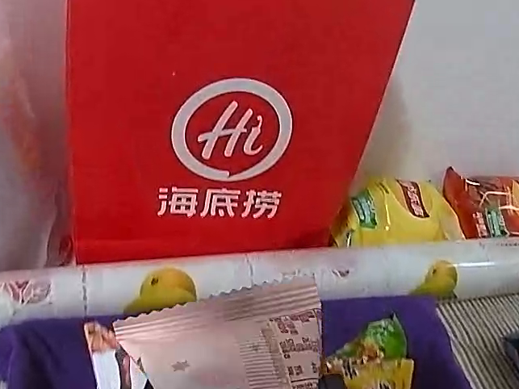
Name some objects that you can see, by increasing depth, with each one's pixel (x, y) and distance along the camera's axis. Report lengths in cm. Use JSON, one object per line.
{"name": "green candy packet", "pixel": [385, 338], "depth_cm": 36.3}
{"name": "yellow snack bag", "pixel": [387, 211], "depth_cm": 48.5}

